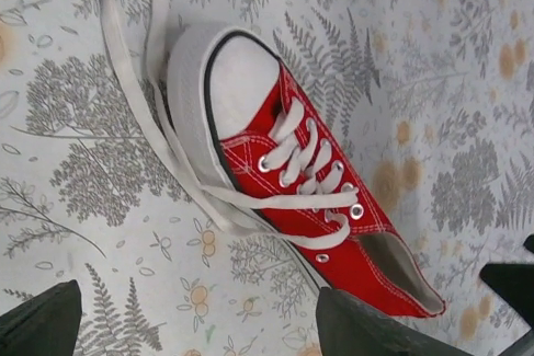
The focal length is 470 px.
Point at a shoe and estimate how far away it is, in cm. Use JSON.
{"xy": [249, 152], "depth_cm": 25.9}
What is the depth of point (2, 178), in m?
0.225
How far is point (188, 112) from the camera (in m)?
0.248
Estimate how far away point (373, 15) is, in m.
0.389
